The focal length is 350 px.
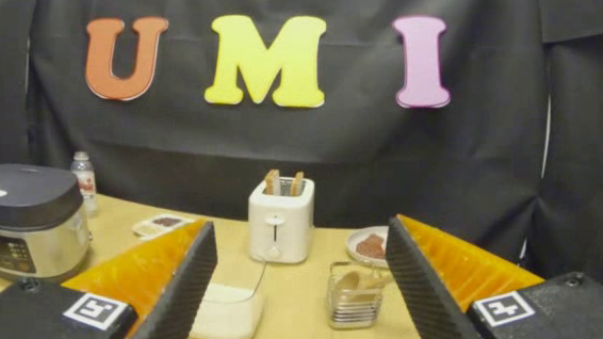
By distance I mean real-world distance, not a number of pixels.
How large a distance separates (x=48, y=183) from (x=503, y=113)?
3.899 feet

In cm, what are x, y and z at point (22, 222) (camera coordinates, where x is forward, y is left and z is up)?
(38.8, 41.1, -12.4)

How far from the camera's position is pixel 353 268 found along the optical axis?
1.829ft

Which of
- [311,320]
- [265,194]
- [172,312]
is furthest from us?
[265,194]

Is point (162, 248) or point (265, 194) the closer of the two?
point (162, 248)

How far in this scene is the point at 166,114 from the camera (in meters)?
0.988

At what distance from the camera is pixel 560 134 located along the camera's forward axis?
83.9cm

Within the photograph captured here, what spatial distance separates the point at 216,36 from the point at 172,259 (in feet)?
3.258

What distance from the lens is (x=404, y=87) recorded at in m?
0.929

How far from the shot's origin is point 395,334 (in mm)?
473

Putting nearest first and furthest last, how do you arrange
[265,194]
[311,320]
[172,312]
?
[172,312], [311,320], [265,194]

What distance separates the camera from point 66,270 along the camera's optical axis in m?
0.465

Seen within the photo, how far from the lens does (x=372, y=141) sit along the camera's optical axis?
0.972 metres

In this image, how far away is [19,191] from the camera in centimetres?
44.2

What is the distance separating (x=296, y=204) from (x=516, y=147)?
0.738 m

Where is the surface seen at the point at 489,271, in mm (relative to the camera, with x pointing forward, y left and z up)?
(103, -64, -45)

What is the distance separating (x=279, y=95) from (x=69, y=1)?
0.888 meters

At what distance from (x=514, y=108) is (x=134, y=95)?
1202 mm

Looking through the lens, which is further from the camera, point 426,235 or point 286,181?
point 286,181

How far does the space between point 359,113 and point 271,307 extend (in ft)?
2.130

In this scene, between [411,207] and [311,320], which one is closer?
[311,320]

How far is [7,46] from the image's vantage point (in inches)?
30.67

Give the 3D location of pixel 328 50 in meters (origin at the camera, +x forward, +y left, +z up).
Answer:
(0.952, -0.083, 0.395)
